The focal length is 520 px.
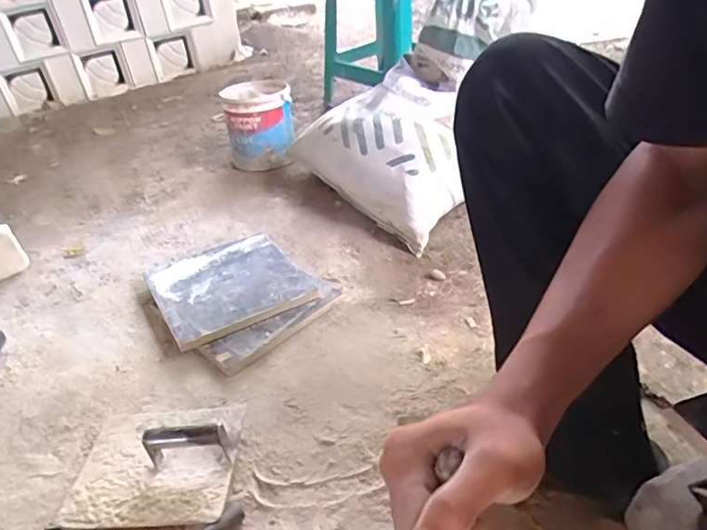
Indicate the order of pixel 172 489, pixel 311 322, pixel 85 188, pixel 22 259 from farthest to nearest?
pixel 85 188 → pixel 22 259 → pixel 311 322 → pixel 172 489

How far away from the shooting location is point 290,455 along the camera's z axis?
67.4 cm

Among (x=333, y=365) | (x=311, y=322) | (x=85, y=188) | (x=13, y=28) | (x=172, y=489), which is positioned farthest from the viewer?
(x=13, y=28)

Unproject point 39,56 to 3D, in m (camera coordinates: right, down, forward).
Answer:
(-1.057, -0.701, 1.707)

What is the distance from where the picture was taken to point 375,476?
2.119ft

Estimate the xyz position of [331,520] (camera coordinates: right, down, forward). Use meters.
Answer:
(-0.026, 0.296, 0.605)

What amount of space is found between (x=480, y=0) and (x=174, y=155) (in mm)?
878

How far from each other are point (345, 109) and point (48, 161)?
0.898 meters

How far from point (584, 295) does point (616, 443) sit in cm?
28.4

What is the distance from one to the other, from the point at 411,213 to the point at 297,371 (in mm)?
390

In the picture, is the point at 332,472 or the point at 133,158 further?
the point at 133,158

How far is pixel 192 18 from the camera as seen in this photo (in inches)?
88.20

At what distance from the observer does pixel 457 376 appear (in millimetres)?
760

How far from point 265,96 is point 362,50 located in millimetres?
667

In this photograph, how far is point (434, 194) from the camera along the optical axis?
1027mm

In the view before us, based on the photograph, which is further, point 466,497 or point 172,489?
point 172,489

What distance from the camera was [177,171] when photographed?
1356 mm

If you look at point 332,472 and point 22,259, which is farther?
point 22,259

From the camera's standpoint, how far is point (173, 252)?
104.6 cm

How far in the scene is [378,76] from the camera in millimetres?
1971

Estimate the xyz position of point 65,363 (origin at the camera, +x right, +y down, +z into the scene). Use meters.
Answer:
(-0.447, 0.154, 0.791)

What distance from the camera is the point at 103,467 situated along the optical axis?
0.650 meters

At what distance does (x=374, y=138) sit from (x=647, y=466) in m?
0.730
